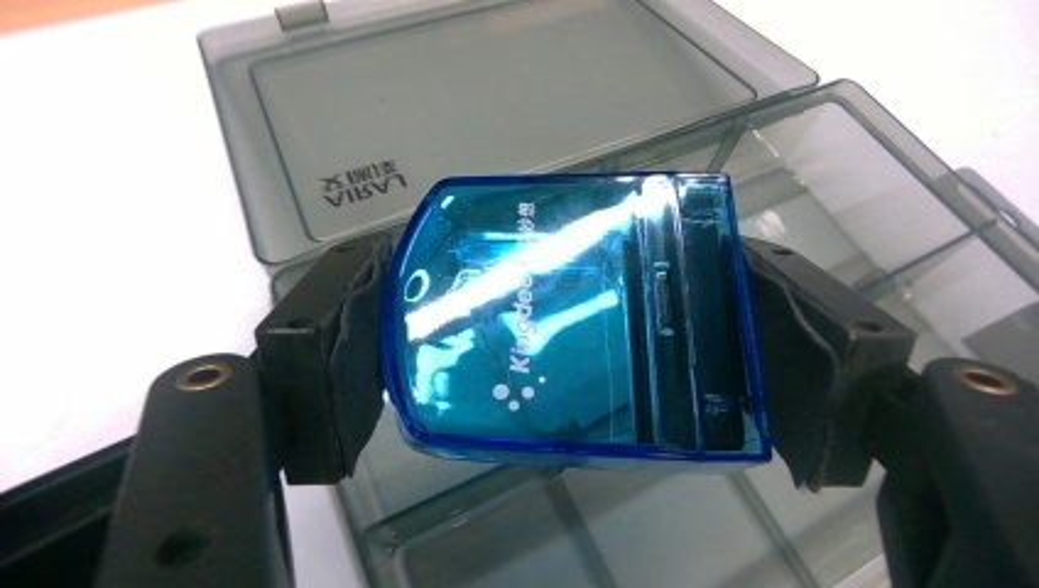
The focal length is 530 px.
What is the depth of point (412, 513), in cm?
14.2
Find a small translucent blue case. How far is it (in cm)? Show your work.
Pixel: (572, 351)
Opposite edges: (383, 320), (751, 320)
Size in pixels = 751 − 383 = 368 px
True size ≈ 6.1 cm
Distance = focal length × true size / size in pixels = 530 × 6.1 / 368 = 8.8 cm
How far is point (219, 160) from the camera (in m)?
0.20
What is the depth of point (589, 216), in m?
0.10
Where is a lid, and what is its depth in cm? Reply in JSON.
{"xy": [381, 104], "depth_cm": 21.4}
